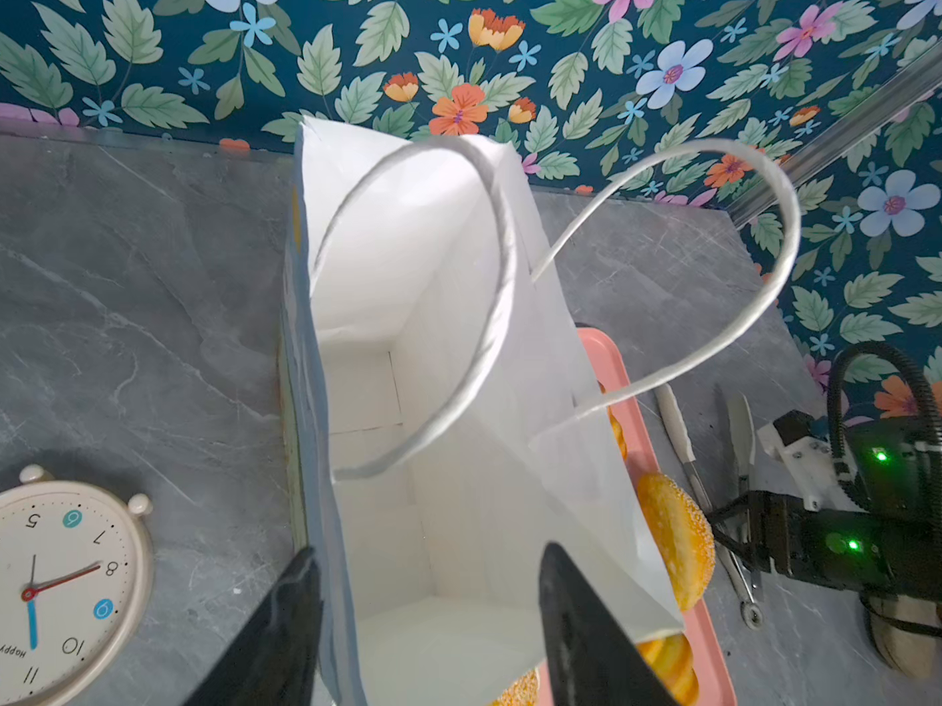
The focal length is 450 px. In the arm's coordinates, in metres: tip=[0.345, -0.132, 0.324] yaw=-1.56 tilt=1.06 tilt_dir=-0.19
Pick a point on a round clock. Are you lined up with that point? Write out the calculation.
Round clock: pixel (18, 600)
Going straight down, the gripper lands at: (295, 604)
Gap right in the picture: about -0.167 m
Gap up in the picture: about 0.002 m
Picture right, in the arm's axes = (cos(yaw), sin(yaw)) = (cos(-1.56), sin(-1.56)) = (0.011, -1.000)
Picture up, in the arm's axes = (-sin(yaw), cos(yaw)) = (1.000, 0.011)
Move = gap right * picture right + gap up * picture up = -0.167 * (0.011, -1.000) + 0.002 * (1.000, 0.011) = (0.000, 0.167) m
Target = tip + move = (0.345, -0.132) + (0.000, 0.167) = (0.345, 0.035) m
Length of the move = sqrt(0.000^2 + 0.167^2) = 0.167 m
Lined up (within 0.02 m)? 0.167 >= 0.02, so no
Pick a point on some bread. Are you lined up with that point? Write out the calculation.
Bread: pixel (675, 517)
Going straight down, the gripper lands at: (295, 604)
Gap right in the picture: about 0.333 m
Gap up in the picture: about 0.061 m
Picture right, in the arm's axes = (cos(yaw), sin(yaw)) = (cos(-1.56), sin(-1.56)) = (0.011, -1.000)
Picture up, in the arm's axes = (-sin(yaw), cos(yaw)) = (1.000, 0.011)
Move = gap right * picture right + gap up * picture up = 0.333 * (0.011, -1.000) + 0.061 * (1.000, 0.011) = (0.065, -0.332) m
Target = tip + move = (0.345, -0.132) + (0.065, -0.332) = (0.410, -0.464) m
Length of the move = sqrt(0.065^2 + (-0.332)^2) = 0.338 m
Lined up (within 0.02 m)? 0.338 >= 0.02, so no
